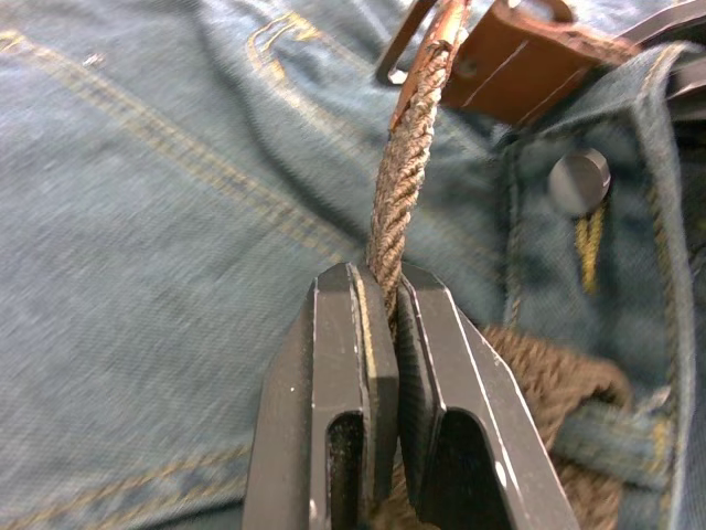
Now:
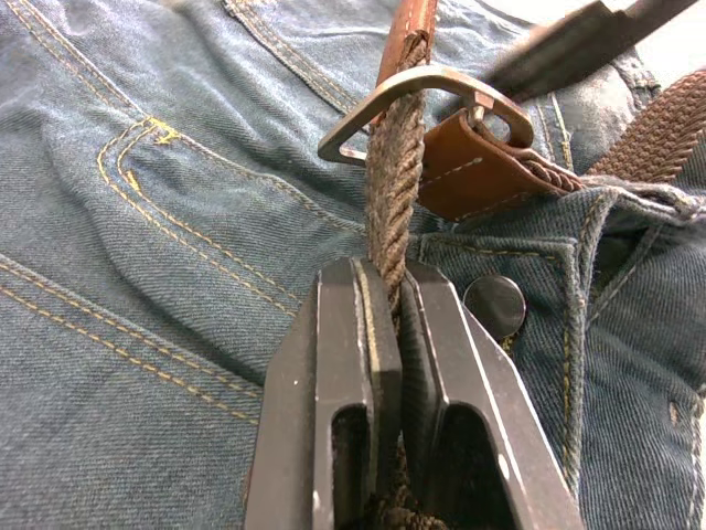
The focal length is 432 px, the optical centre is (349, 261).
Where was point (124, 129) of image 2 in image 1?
[267, 22]
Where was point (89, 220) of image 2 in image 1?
[240, 101]
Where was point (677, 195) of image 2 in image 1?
out of view
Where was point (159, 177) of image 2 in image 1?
[300, 70]
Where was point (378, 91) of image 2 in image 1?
moved
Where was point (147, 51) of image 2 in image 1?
out of view
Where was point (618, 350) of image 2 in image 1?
out of view
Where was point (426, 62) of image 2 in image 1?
out of view
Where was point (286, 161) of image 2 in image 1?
hidden
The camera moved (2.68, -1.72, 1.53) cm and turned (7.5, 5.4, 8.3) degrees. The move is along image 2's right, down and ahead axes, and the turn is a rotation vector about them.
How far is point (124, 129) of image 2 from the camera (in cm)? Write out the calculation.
In image 1: (267, 22)
Lens distortion: small
Without the rotation = (267, 22) rotated by (-7.5, -5.4, -8.3) degrees = (201, 103)
Parallax in x = 201 − 124 = 77 px
Pixels from centre = 201 − 349 = -148 px
Depth = (focal length × move right − pixels from centre × move ahead) ÷ parallax = (432 × 2.68 − (-148) × 1.53) ÷ 77 = (1157.76 − (-226.44)) ÷ 77 = 1384.2 ÷ 77 = 18.0 cm
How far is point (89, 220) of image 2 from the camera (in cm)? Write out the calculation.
In image 1: (240, 101)
Lens distortion: small
Without the rotation = (240, 101) rotated by (-7.5, -5.4, -8.3) degrees = (182, 179)
Parallax in x = 182 − 89 = 93 px
Pixels from centre = 182 − 349 = -167 px
Depth = (focal length × move right − pixels from centre × move ahead) ÷ parallax = (432 × 2.68 − (-167) × 1.53) ÷ 93 = (1157.76 − (-255.51)) ÷ 93 = 1413.27 ÷ 93 = 15.2 cm
